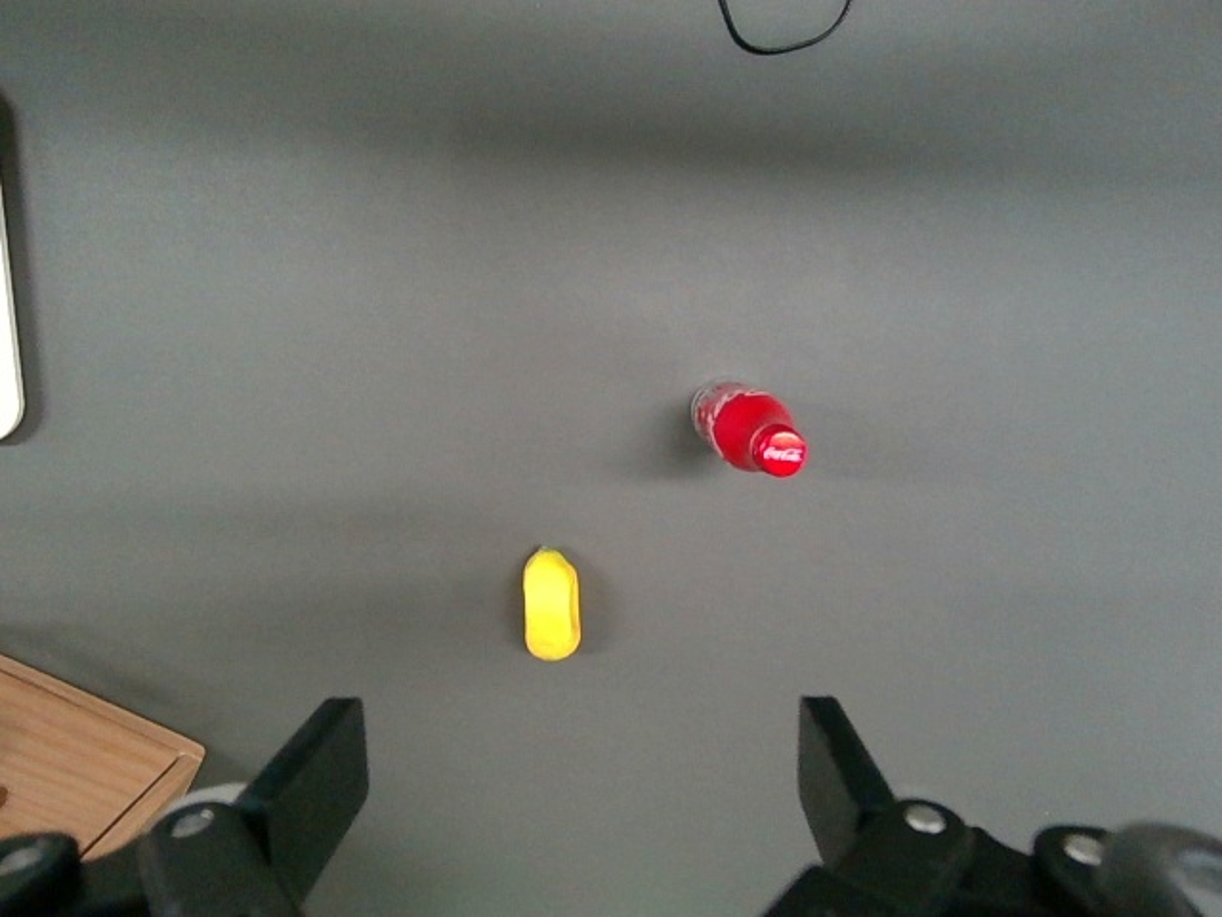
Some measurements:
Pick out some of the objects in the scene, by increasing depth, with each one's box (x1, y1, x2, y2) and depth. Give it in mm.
1. red plastic bottle: [691, 382, 808, 478], 472 mm
2. yellow object: [523, 548, 580, 661], 567 mm

